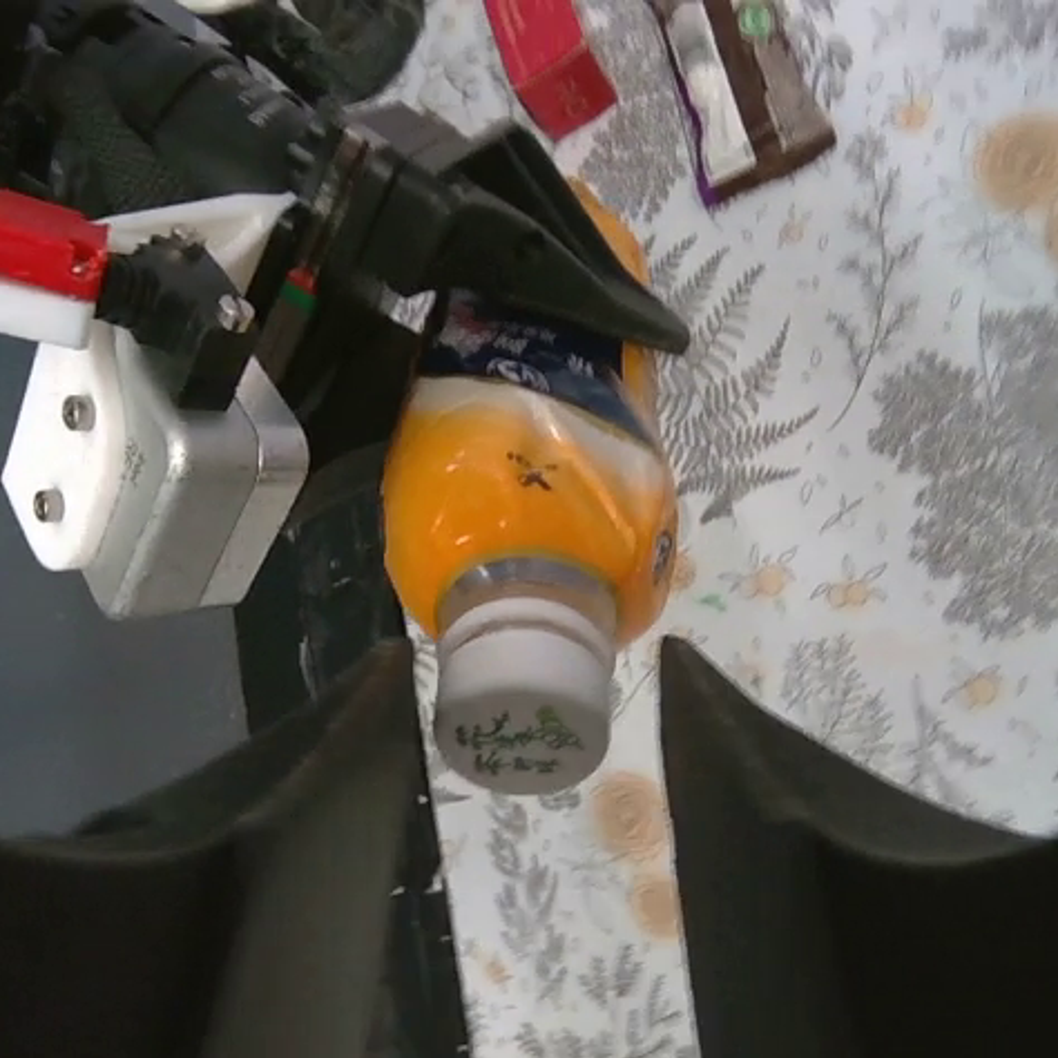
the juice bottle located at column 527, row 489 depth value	16.3 centimetres.
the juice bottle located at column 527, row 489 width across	5.8 centimetres.
